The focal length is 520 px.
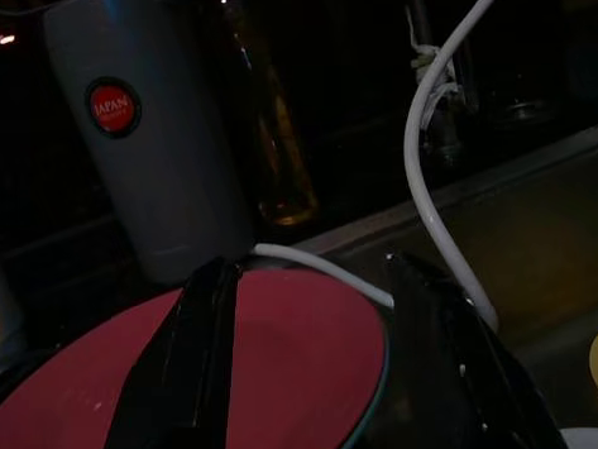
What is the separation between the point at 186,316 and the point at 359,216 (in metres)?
0.44

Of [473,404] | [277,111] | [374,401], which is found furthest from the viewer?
[277,111]

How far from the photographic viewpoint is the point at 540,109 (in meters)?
0.59

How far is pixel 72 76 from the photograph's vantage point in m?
0.39

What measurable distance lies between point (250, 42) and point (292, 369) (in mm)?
304

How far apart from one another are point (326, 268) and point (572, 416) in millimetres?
250

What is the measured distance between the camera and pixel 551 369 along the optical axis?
0.53 meters

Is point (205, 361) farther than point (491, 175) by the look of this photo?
No

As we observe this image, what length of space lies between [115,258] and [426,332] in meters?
0.50

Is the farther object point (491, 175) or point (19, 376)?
point (491, 175)

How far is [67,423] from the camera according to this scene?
289 millimetres

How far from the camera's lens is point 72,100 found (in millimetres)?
395

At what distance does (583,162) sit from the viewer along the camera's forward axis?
1.777ft

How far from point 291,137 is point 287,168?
0.03 meters

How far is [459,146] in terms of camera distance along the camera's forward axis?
0.57 metres

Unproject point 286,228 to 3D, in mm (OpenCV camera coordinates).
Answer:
(-13, 3, 516)

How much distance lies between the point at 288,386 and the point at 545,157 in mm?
415

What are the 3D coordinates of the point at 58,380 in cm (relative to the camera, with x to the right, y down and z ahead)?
(-14.8, 9.6, 31.5)

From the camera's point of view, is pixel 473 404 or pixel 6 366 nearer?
pixel 473 404

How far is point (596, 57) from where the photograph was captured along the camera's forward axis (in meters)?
0.59

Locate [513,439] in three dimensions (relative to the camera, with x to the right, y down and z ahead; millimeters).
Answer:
(26, 26, 65)

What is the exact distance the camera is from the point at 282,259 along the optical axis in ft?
1.59

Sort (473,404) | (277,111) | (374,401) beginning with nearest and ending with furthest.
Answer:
(473,404) < (374,401) < (277,111)
